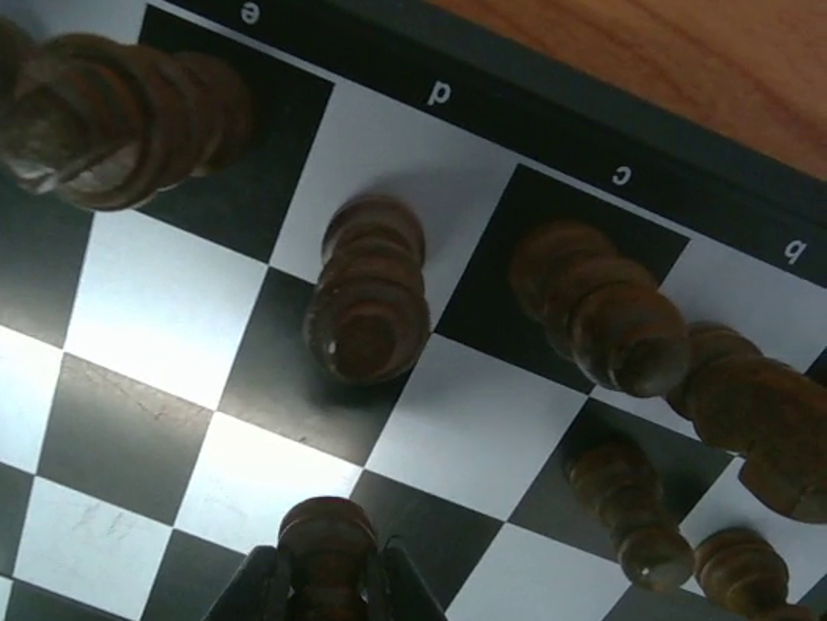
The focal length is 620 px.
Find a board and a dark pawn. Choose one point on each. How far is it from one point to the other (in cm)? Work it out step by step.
Board: pixel (80, 407), depth ~ 12.4 cm
Dark pawn: pixel (367, 326), depth ~ 6.2 cm
Gap across the image ~ 5.5 cm
Depth gap = 12.4 - 6.2 = 6.2 cm
Distance = sqrt(gap across the image**2 + depth gap**2) = sqrt(5.5**2 + 6.2**2) = 8.3 cm
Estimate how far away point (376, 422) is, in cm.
11.9
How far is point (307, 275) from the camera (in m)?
0.109
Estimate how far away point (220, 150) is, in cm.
9.0
